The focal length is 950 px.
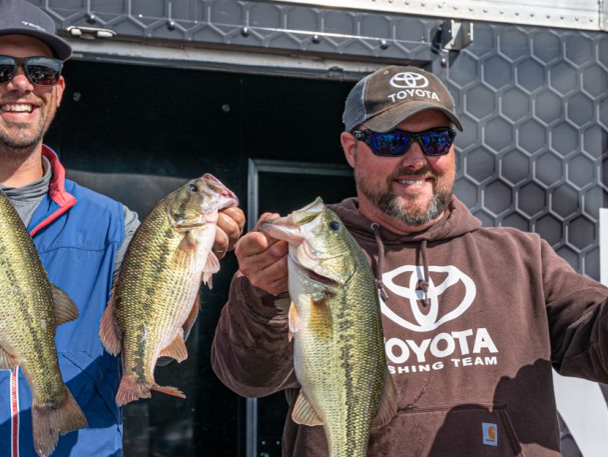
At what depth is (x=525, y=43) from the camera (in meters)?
3.88

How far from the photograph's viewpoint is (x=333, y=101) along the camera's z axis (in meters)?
4.76

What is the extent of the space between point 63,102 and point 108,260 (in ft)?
6.84

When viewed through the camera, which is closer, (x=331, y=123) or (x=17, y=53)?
(x=17, y=53)

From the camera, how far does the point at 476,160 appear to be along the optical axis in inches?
148

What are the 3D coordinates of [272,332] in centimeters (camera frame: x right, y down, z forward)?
(-8, 26, 241)

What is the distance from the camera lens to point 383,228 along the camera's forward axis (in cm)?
289

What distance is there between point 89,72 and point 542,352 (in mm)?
2681

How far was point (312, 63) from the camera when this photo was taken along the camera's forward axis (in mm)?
3667

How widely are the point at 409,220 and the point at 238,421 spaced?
2.11 metres

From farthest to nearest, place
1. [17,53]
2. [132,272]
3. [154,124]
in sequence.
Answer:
1. [154,124]
2. [17,53]
3. [132,272]

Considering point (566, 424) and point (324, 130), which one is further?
point (324, 130)

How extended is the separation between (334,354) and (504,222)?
1693mm

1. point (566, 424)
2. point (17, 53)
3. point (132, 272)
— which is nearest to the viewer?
point (132, 272)

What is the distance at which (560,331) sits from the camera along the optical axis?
2.82 meters

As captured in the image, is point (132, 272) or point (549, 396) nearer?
point (132, 272)

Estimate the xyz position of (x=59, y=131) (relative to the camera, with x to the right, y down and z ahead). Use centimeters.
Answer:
(-115, -46, 447)

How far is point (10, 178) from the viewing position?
8.62 ft

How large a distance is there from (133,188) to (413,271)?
2101 millimetres

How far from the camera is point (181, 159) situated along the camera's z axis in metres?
4.63

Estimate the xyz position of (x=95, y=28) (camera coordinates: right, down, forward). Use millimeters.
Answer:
(-738, -705, 3374)

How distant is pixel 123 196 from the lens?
4.52 metres

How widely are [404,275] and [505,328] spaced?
1.06ft
